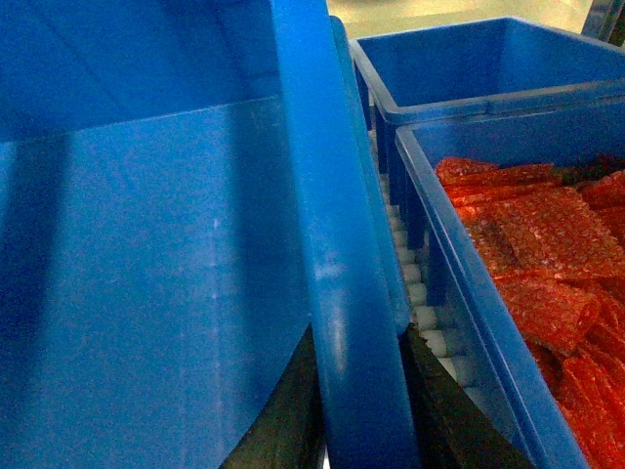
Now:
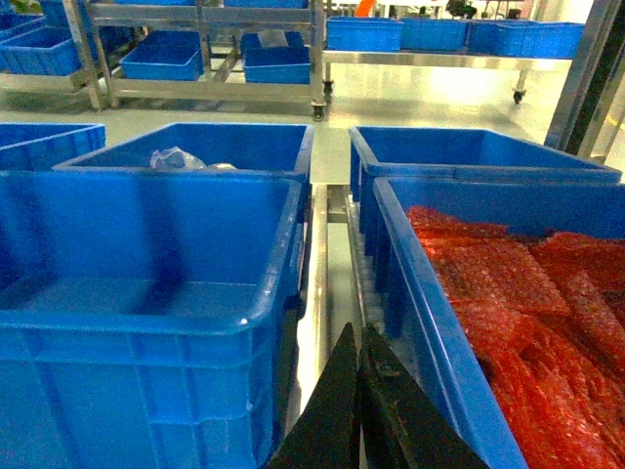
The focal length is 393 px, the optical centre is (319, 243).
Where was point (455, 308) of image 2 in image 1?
[508, 286]
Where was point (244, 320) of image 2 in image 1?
hidden
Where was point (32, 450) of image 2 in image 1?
out of view
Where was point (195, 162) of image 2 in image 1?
hidden
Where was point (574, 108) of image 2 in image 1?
out of view
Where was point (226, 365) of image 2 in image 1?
hidden
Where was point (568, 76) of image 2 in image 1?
out of view
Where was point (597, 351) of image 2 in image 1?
out of view
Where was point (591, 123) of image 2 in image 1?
out of view
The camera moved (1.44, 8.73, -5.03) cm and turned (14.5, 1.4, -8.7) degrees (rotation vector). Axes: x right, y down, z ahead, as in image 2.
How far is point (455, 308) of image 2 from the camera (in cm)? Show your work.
Same point in image 1: (508, 286)
Lens distortion: small
Without the rotation = (508, 286) rotated by (-14.5, -1.4, 8.7) degrees = (492, 420)
Shift in y = 420 − 308 = 112 px
Pixels from centre = 420 − 243 = 177 px
Depth = (focal length × move down − pixels from centre × move ahead) / shift = (393 × 8.73 − 177 × (-5.03)) / 112 = (3430.89 − (-890.31)) / 112 = 4321.2 / 112 = 38.6 cm
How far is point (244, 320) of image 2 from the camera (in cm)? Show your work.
Same point in image 1: hidden, so can't triangulate
Estimated depth ≈ 22.6 cm
